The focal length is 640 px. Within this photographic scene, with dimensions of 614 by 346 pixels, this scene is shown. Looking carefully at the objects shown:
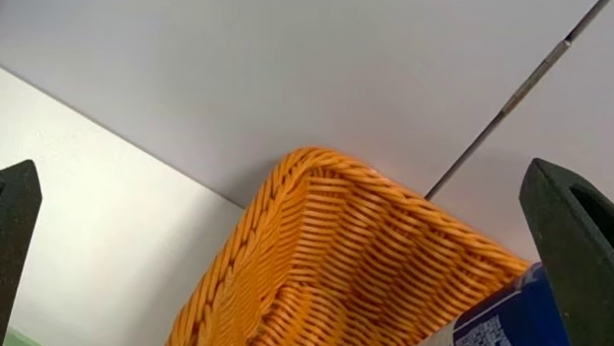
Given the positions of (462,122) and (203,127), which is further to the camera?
(203,127)

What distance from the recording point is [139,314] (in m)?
0.362

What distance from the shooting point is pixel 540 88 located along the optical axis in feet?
1.069

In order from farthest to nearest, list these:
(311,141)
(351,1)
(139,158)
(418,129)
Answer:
(139,158), (311,141), (418,129), (351,1)

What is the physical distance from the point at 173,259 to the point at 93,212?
0.060 m

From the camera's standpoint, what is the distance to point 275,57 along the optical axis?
36.2 cm

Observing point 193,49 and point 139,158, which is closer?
point 193,49

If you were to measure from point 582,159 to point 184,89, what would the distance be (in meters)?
0.226

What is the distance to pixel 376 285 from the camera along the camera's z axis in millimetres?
404

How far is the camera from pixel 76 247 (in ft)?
1.222

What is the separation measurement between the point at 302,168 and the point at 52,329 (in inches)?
6.49

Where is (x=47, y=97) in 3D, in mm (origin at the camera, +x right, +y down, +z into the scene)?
(-185, -55, 441)

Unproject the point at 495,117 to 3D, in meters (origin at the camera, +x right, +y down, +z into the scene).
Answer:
(0.094, -0.028, 0.343)

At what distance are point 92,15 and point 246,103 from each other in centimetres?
11.0

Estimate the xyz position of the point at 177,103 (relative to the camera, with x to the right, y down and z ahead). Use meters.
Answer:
(-0.083, -0.045, 0.406)

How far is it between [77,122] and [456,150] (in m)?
0.254

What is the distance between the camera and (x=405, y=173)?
384 mm

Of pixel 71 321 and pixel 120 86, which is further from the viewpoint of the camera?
pixel 120 86

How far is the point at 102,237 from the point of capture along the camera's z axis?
1.266 ft

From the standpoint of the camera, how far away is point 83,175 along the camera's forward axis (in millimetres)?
410

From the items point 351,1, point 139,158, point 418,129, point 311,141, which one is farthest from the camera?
point 139,158

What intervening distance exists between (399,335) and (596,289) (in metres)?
0.328

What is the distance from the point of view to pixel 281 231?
1.195 feet
